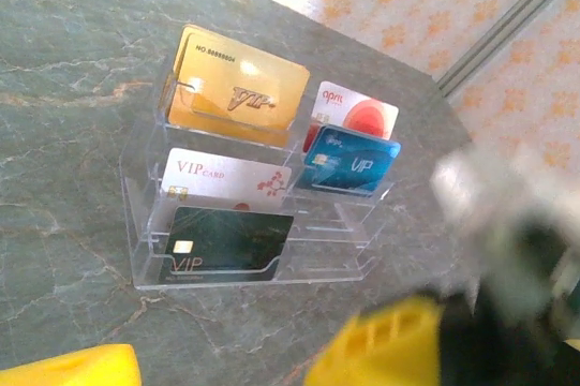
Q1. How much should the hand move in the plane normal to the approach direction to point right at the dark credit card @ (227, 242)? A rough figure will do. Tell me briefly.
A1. Move the gripper 76 mm left and 69 mm down.

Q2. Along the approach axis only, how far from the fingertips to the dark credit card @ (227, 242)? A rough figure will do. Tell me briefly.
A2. Approx. 169 mm.

